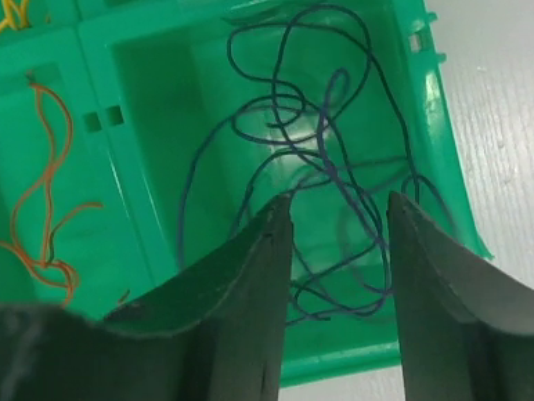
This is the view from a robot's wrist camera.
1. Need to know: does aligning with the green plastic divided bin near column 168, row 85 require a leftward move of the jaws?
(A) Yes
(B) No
A
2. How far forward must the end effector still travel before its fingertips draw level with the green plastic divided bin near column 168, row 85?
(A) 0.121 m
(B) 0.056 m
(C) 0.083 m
C
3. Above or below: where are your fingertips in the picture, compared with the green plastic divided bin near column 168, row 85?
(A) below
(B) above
A
